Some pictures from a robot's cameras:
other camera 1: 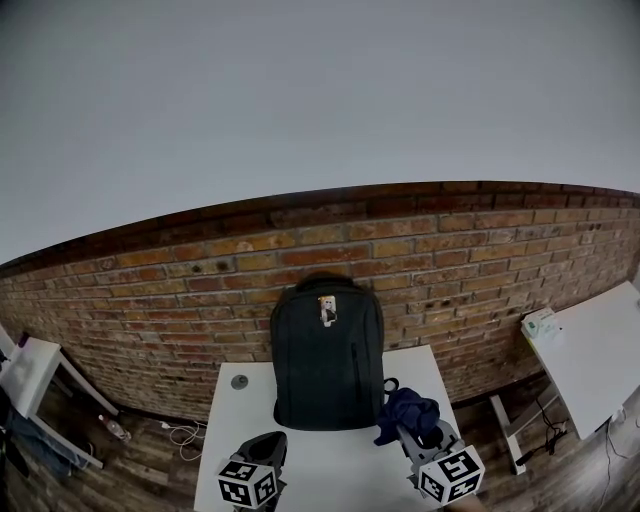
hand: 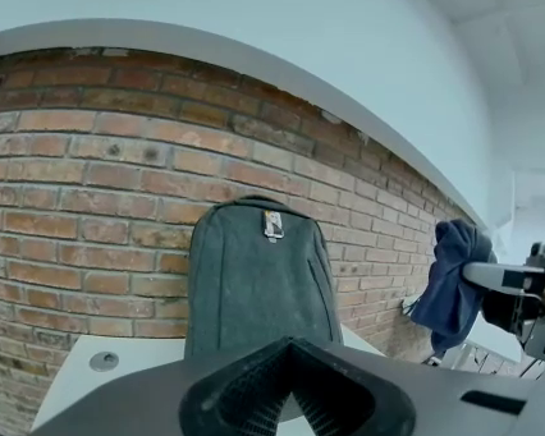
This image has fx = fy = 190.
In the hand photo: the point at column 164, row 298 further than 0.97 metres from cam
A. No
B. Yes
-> A. No
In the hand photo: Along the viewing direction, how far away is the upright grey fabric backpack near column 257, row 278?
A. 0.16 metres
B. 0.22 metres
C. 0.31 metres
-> C. 0.31 metres
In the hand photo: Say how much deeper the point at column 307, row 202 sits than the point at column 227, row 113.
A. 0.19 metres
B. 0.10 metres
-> B. 0.10 metres
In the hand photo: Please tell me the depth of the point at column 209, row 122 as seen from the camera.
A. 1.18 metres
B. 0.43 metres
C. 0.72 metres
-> B. 0.43 metres
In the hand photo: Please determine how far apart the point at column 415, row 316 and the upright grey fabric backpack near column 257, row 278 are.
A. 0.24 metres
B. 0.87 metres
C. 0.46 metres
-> A. 0.24 metres
